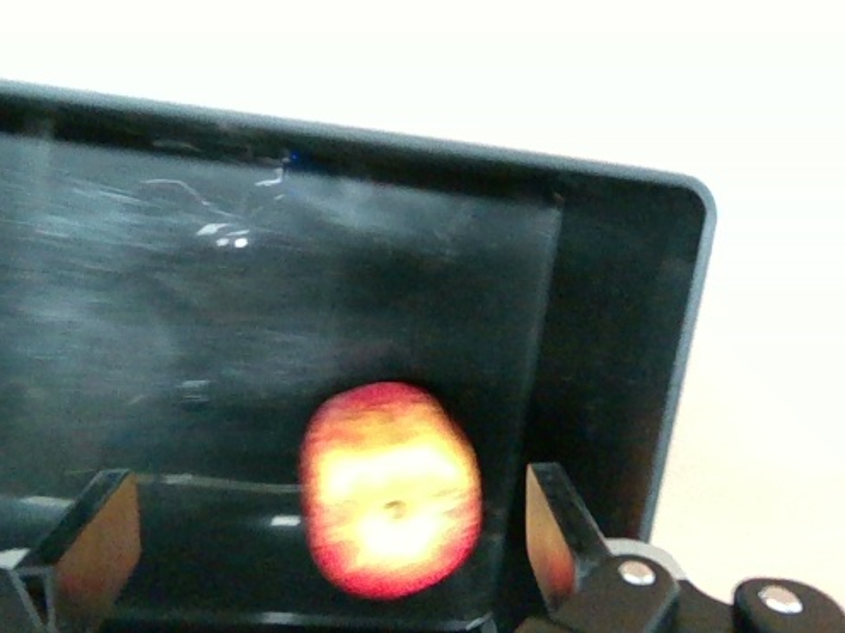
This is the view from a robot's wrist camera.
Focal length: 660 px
Is the black box located at (630, 360) situated to the left of the gripper?
Options: Yes | No
-> No
The black box located at (630, 360) stays where it is. Does the apple located at (393, 492) need to be moved left or right to reach it?
Options: left | right
-> right
On screen, is the apple located at (393, 492) positioned down or up compared with the black box located at (630, 360)?
Options: down | up
-> down
